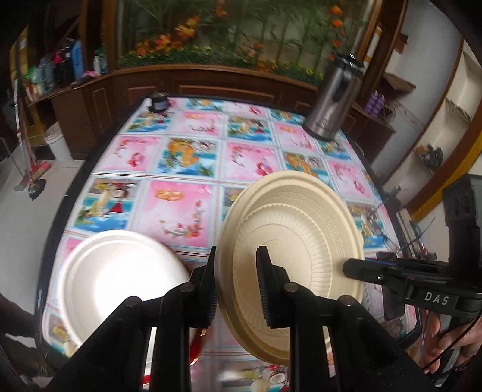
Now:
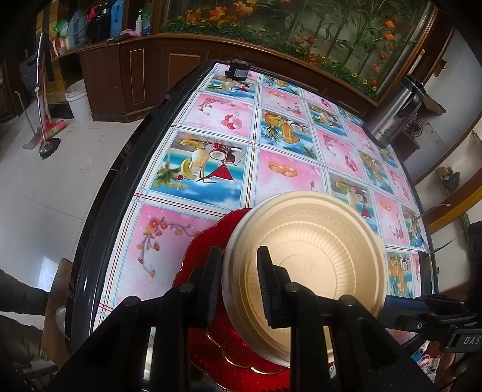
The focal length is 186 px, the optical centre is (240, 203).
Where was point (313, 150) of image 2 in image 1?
[212, 167]
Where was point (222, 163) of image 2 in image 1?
[118, 199]
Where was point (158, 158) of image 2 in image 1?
[79, 203]
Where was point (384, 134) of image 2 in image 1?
[325, 126]
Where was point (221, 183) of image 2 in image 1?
[115, 216]
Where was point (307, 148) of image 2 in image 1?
[205, 166]
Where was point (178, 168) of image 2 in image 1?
[90, 209]
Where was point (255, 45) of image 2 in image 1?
[202, 66]
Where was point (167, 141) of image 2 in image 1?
[86, 188]
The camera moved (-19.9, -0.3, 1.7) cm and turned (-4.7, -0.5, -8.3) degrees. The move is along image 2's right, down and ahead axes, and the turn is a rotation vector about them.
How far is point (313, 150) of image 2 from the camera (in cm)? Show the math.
Same point in image 1: (212, 167)
Lens distortion: too large to triangulate
Depth by eye: about 36.7 cm
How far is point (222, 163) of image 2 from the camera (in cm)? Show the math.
Same point in image 1: (118, 199)
Lens distortion: too large to triangulate
Depth by eye: about 28.3 cm
